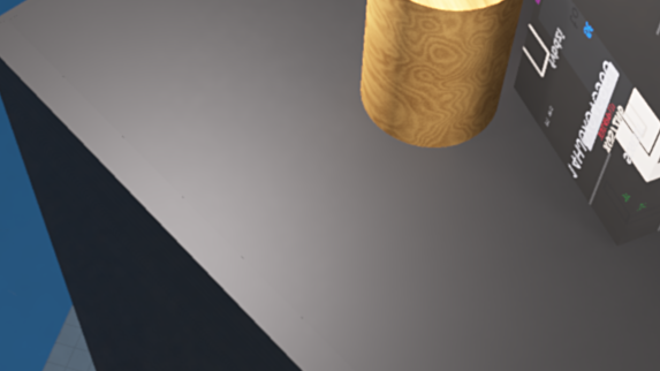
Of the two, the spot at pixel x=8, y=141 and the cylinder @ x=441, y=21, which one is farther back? spot at pixel x=8, y=141
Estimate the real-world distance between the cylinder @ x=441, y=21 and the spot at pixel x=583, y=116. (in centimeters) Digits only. 6.3
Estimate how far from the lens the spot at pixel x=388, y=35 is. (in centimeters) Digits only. 38.0
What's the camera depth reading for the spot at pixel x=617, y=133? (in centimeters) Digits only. 37.1
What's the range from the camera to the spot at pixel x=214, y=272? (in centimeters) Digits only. 38.7
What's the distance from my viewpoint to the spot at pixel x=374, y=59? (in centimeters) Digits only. 39.8
